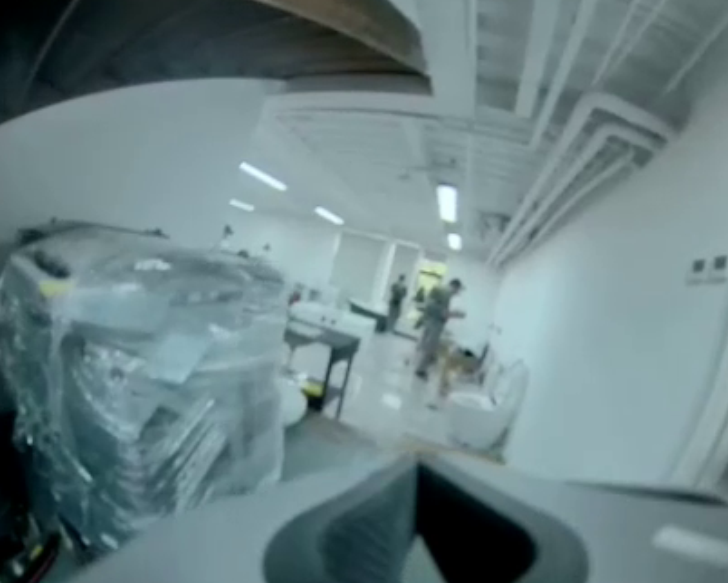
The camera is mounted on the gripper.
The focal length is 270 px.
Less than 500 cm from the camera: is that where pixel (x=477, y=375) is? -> yes
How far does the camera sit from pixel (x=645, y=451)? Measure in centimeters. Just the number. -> 55.9
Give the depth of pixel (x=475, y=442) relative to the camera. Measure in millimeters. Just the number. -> 2256
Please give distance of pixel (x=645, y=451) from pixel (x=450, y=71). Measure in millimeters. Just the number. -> 2005
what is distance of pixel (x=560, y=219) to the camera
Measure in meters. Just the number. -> 2.582
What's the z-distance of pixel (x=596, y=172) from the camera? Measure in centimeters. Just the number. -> 141.6
